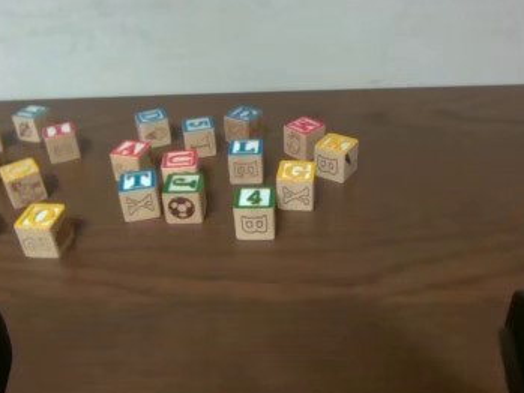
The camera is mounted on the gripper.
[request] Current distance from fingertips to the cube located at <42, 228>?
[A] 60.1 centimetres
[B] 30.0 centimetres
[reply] [B]
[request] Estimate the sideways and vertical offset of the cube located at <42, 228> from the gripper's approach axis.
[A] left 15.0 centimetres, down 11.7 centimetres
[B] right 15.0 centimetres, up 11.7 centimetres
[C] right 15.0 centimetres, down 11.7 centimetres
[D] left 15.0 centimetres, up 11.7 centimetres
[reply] [A]
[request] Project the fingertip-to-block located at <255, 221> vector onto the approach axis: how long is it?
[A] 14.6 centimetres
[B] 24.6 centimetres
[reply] [B]
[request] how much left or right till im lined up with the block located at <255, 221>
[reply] right 0.6 centimetres
